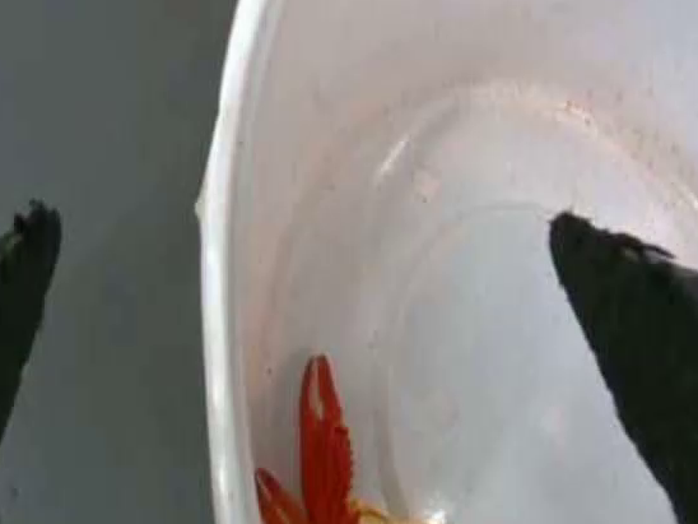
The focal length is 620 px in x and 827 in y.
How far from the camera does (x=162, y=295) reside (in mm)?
188

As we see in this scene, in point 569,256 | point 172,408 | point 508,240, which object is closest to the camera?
point 569,256

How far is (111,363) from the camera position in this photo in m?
0.178

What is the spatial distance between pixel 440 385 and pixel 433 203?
0.046 m

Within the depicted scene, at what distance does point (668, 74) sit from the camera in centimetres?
20.8

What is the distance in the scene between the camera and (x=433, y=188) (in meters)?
0.218

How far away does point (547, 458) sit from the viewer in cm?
20.8

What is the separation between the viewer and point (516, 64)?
8.51 inches

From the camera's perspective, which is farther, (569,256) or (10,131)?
(10,131)

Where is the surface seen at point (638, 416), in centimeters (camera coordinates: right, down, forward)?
(4.7, 1.9, 11.1)

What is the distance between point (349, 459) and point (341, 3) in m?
0.095

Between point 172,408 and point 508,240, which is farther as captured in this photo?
point 508,240

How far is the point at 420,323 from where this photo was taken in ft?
0.681

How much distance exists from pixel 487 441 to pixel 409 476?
0.027 m

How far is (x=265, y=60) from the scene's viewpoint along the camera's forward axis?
112 mm

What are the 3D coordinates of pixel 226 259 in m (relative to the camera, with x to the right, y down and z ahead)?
(-0.020, 0.000, 0.099)

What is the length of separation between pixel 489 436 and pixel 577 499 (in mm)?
31

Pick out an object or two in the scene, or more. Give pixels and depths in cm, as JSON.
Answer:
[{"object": "white bowl", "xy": [539, 93], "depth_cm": 22.3}]
